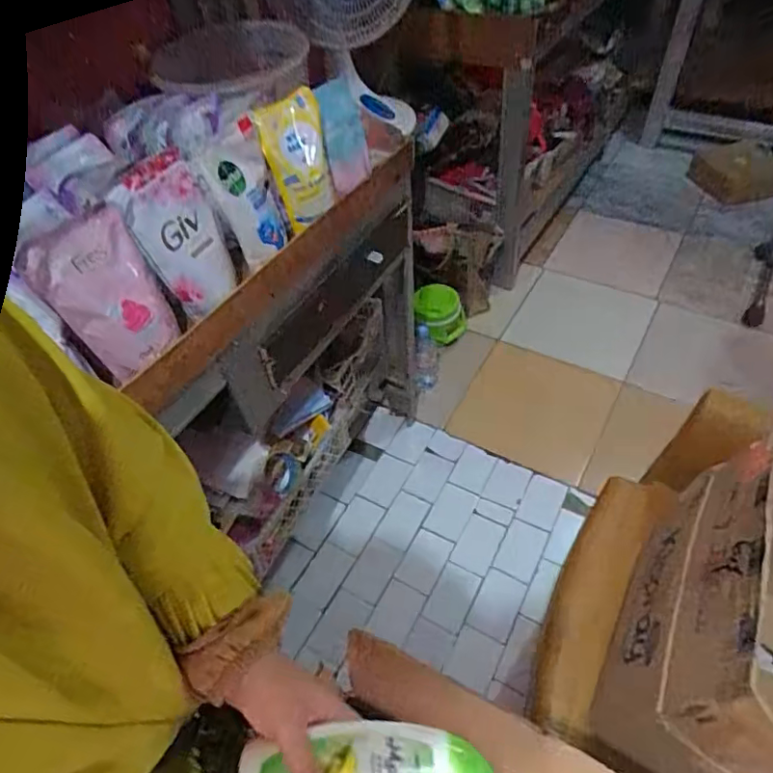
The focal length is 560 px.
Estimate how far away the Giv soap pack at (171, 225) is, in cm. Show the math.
Opposite edges: (133, 164), (224, 300)
Actual size ≈ 21.9 cm
Size in pixels = √((224 - 133)² + (300 - 164)²) = 164 px
Distance = focal length · actual size / size in pixels = 560 · 21.9 / 164 = 74.8 cm
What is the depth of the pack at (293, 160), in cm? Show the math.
Opposite edges: (279, 100), (318, 218)
Actual size ≈ 19.1 cm
Size in pixels = √((318 - 279)² + (218 - 100)²) = 124 px
Distance = focal length · actual size / size in pixels = 560 · 19.1 / 124 = 86.3 cm
